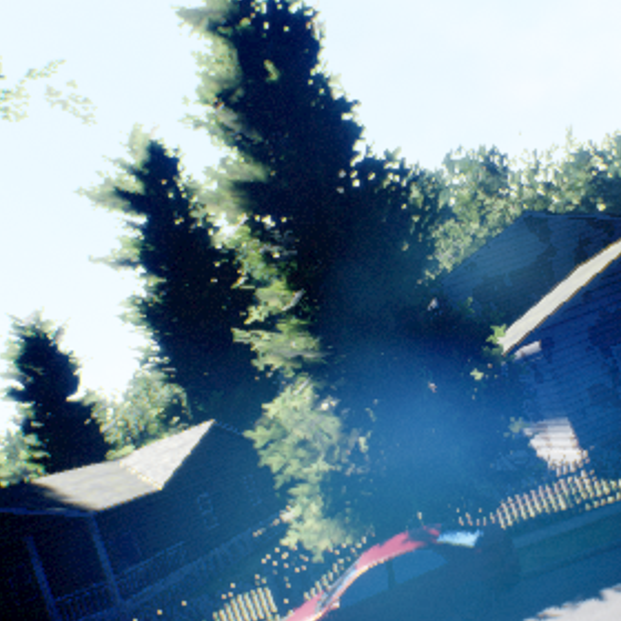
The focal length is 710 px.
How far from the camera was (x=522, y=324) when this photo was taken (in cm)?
2317

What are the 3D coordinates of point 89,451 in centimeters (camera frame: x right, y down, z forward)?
(-1312, 888, 4777)

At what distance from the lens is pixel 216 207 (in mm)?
18802

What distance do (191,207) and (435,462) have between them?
35.2 m

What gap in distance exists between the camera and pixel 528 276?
30.4 metres

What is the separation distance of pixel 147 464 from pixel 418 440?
67.9ft

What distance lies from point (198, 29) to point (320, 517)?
43.1 feet

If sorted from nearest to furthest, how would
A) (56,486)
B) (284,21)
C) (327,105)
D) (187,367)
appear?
(327,105) < (284,21) < (56,486) < (187,367)

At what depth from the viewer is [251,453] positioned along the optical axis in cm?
4031

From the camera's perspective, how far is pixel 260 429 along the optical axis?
1737cm

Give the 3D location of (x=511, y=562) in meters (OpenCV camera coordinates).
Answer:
(3.67, 4.62, 12.35)

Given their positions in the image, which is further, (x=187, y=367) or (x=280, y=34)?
(x=187, y=367)

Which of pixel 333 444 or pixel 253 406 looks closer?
pixel 333 444

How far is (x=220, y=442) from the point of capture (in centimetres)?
3766

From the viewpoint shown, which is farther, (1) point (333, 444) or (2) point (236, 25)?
(2) point (236, 25)

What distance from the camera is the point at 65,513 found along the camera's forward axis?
1053 inches

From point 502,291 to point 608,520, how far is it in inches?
665

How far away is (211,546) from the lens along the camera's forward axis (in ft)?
108

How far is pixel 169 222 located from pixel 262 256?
26841mm

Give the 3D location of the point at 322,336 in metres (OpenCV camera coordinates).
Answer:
(0.39, 0.62, 16.84)

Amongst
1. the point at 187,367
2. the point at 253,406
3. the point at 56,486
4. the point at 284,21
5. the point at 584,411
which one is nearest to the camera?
the point at 284,21

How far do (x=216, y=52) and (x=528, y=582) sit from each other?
1464 cm

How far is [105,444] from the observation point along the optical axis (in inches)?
1873
